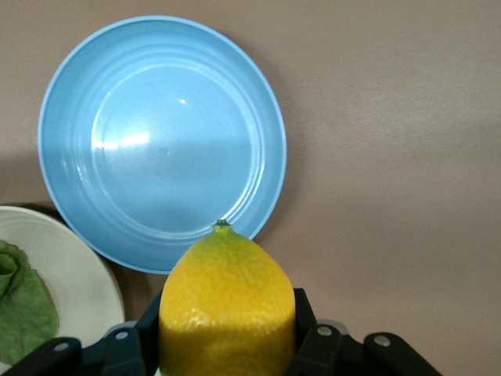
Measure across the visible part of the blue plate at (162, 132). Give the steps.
Actual span ≈ 19.6 cm
Edge pixels: (48, 187), (272, 92)
Span in pixels = √((272 - 48)² + (187 - 92)²) = 243 px
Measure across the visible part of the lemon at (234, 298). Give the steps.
Actual span ≈ 5.3 cm
Edge pixels: (161, 298), (293, 298)
Span in pixels = 293 - 161 = 132 px
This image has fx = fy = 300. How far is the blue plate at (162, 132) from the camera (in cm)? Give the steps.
Distance from the camera = focal length · actual span / span in pixels = 300 · 19.6 / 243 = 24.2 cm
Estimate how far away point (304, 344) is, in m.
0.10
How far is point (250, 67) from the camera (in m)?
0.22
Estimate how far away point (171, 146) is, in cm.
25.5
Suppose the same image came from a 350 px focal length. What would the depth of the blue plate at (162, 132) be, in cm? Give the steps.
Distance from the camera = focal length · actual span / span in pixels = 350 · 19.6 / 243 = 28.2 cm
